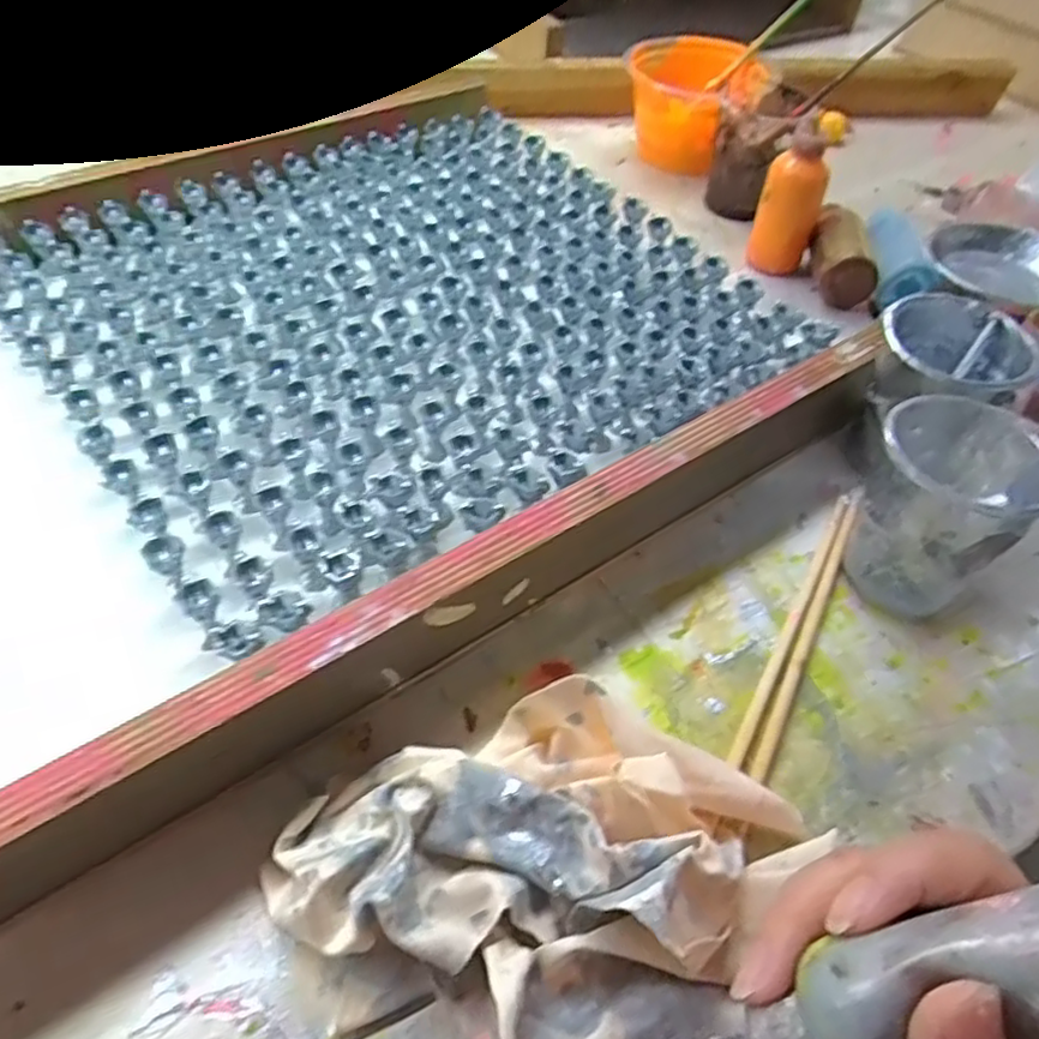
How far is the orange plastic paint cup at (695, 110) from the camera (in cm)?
59.2
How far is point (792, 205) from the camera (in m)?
0.466
